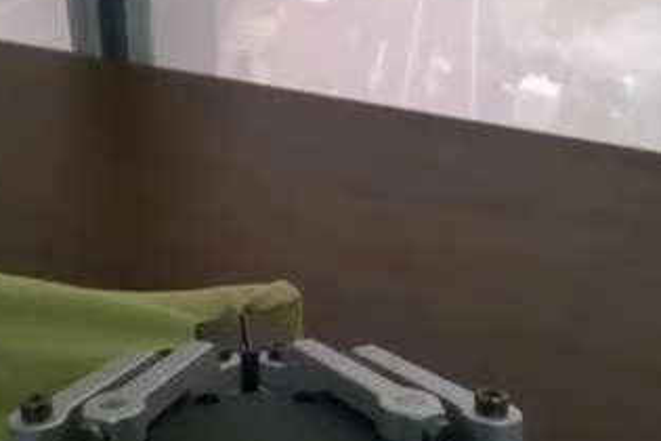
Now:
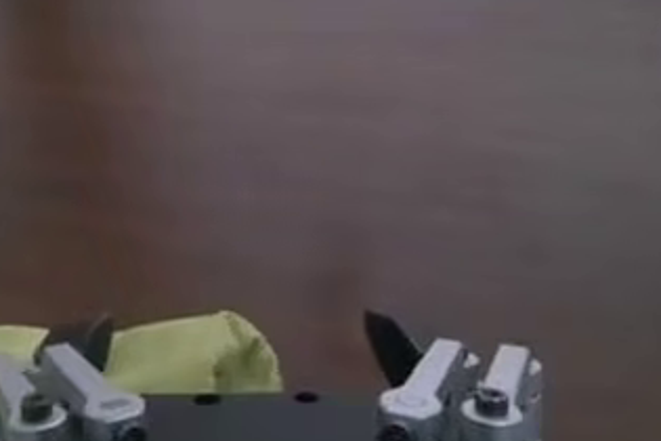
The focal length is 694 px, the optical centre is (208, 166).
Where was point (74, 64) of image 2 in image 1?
[157, 217]
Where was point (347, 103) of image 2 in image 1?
[416, 281]
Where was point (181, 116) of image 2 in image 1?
[256, 283]
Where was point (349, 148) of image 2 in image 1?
[417, 331]
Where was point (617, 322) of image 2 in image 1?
out of view
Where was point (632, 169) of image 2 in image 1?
out of view
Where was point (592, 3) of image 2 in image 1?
out of view
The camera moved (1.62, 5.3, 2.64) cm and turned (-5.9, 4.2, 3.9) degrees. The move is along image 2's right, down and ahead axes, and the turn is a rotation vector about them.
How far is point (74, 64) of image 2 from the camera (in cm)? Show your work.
In image 1: (157, 217)
Lens distortion: small
Corrected for the turn = (157, 217) rotated by (5.9, -4.2, -3.9) degrees = (107, 151)
Parallax in y = 151 - 64 = 87 px
Pixels from centre = 151 - 166 = -15 px
Depth = (focal length * move down - pixels from centre * move ahead) / parallax = (694 * 5.3 - (-15) * 2.64) / 87 = (3678.2 - (-39.6)) / 87 = 3717.8 / 87 = 42.7 cm
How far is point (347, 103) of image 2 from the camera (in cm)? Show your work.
In image 1: (416, 281)
Lens distortion: small
Corrected for the turn = (416, 281) rotated by (5.9, -4.2, -3.9) degrees = (364, 195)
Parallax in y = 195 - 103 = 92 px
Pixels from centre = 195 - 166 = 29 px
Depth = (focal length * move down - pixels from centre * move ahead) / parallax = (694 * 5.3 - 29 * 2.64) / 92 = (3678.2 - 76.56) / 92 = 3601.64 / 92 = 39.1 cm
